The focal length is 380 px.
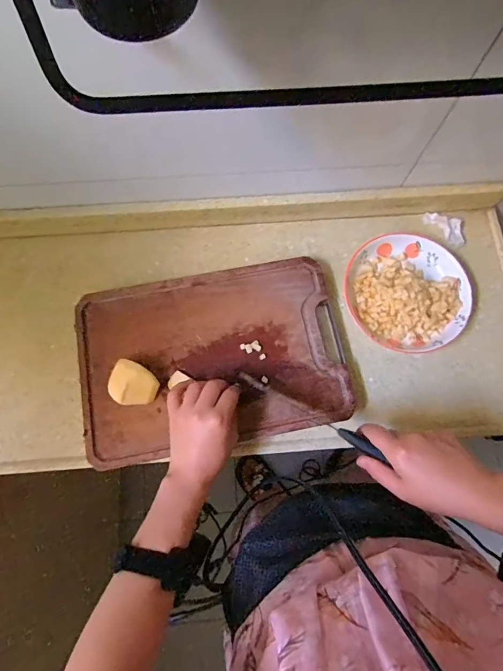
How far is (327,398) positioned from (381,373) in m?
0.096

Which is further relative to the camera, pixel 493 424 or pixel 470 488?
pixel 493 424

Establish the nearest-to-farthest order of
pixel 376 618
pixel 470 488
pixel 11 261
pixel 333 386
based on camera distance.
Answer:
1. pixel 376 618
2. pixel 470 488
3. pixel 333 386
4. pixel 11 261

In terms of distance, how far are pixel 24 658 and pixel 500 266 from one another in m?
0.888

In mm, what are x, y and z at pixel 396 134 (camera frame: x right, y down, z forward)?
(204, -284, 528)

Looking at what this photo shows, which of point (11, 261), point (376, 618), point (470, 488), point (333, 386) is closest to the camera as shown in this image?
point (376, 618)

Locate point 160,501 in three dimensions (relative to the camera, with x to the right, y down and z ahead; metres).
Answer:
(-0.096, 0.176, 0.397)

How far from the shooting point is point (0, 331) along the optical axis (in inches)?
21.17

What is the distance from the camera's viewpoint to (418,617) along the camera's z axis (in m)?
0.259

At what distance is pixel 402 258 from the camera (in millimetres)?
569

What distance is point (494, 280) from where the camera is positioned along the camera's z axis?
0.569 meters

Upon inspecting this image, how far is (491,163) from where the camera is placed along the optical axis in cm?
87.9

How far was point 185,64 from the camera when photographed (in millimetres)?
345

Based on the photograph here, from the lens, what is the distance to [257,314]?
1.724 feet

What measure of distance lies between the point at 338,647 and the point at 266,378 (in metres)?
0.302

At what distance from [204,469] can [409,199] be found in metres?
0.477

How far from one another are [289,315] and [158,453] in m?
0.252

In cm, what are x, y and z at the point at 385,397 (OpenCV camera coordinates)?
(18.8, 8.6, 52.5)

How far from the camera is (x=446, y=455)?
0.377 m

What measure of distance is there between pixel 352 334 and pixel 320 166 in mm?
270

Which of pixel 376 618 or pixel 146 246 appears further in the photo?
pixel 146 246

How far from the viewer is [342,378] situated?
50.3cm

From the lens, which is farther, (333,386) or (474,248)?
(474,248)
